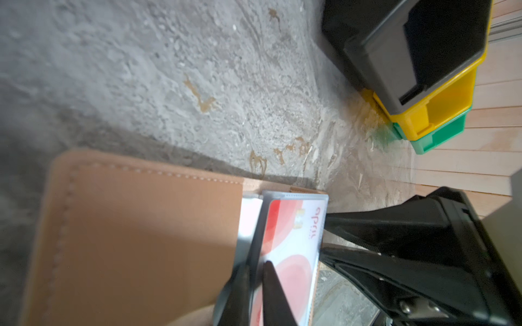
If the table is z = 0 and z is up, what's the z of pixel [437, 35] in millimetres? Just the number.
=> 51
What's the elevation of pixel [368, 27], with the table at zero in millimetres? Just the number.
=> 35
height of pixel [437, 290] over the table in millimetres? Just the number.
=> 74
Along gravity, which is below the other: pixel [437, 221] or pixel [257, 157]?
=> pixel [257, 157]
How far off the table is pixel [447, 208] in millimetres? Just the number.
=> 73
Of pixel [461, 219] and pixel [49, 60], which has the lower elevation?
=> pixel [49, 60]
